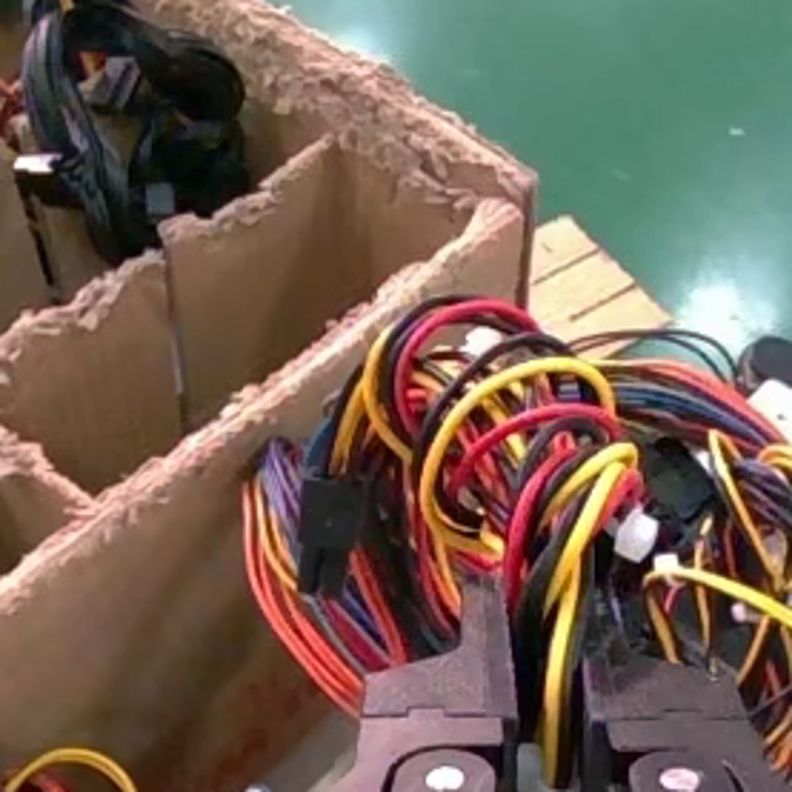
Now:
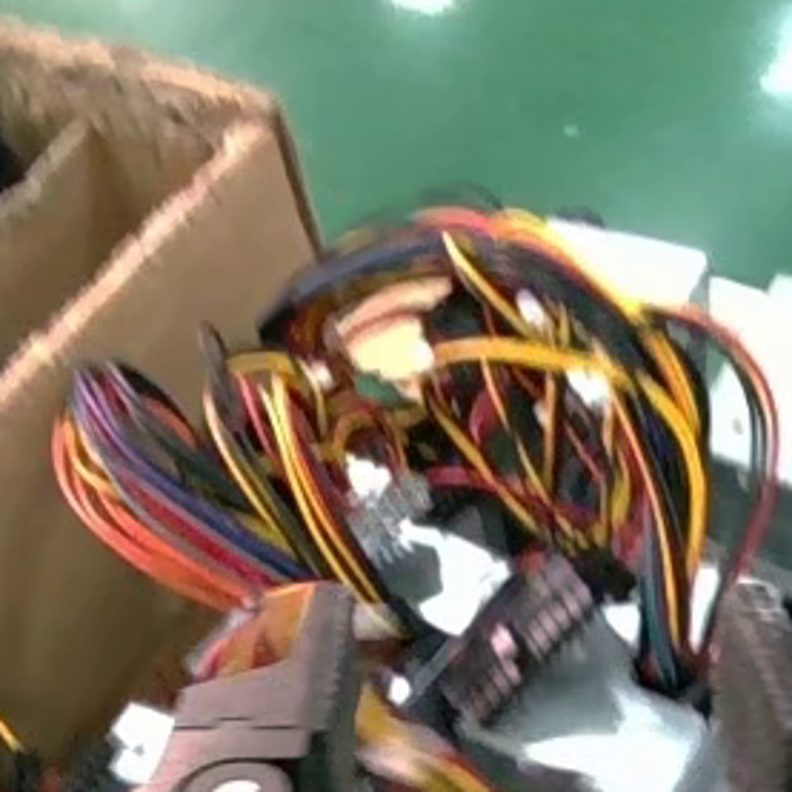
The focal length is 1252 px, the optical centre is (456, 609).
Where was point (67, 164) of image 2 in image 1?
[302, 175]
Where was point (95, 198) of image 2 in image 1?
[318, 211]
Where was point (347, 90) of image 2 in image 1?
[525, 23]
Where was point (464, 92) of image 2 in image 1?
[641, 58]
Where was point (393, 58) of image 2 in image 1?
out of view
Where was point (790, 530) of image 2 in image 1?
out of view
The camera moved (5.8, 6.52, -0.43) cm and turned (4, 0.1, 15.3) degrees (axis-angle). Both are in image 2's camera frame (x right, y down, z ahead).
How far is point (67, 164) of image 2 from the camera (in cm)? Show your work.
Match in image 1: (302, 175)
Lens distortion: small
Corrected for the turn = (302, 175) rotated by (-4, -0.1, -15.3) degrees = (207, 324)
Shift in y = 324 − 164 = 160 px
Pixels from centre = 324 − 609 = -285 px
Depth = (focal length × move down − pixels from centre × move ahead) / shift = (1252 × 6.52 − (-285) × (-0.43)) / 160 = (8163.04 − 122.55) / 160 = 8040.49 / 160 = 50.3 cm
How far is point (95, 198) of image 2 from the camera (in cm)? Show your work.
Match in image 1: (318, 211)
Lens distortion: small
Corrected for the turn = (318, 211) rotated by (-4, -0.1, -15.3) degrees = (231, 354)
Shift in y = 354 − 198 = 156 px
Pixels from centre = 354 − 609 = -255 px
Depth = (focal length × move down − pixels from centre × move ahead) / shift = (1252 × 6.52 − (-255) × (-0.43)) / 156 = (8163.04 − 109.65) / 156 = 8053.39 / 156 = 51.6 cm
